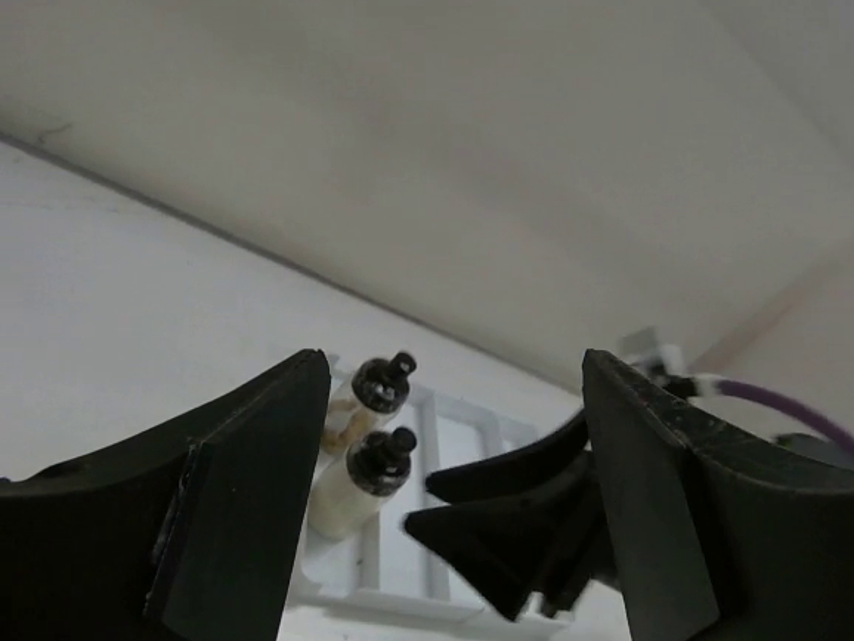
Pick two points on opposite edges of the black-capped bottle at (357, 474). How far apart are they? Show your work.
Physical size: about 5.5 cm
Edges: (342, 459), (385, 502)
Size in the image = sqrt((385 - 342)^2 + (502 - 459)^2) = 61 px
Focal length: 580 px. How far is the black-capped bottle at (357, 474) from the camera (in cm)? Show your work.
Depth = focal length * physical size / size in the image = 580 * 5.5 / 61 = 52.3 cm
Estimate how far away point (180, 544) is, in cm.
7.5
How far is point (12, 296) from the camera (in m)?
0.517
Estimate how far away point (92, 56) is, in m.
0.595
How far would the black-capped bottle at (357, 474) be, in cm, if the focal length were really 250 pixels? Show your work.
Depth = focal length * physical size / size in the image = 250 * 5.5 / 61 = 22.5 cm
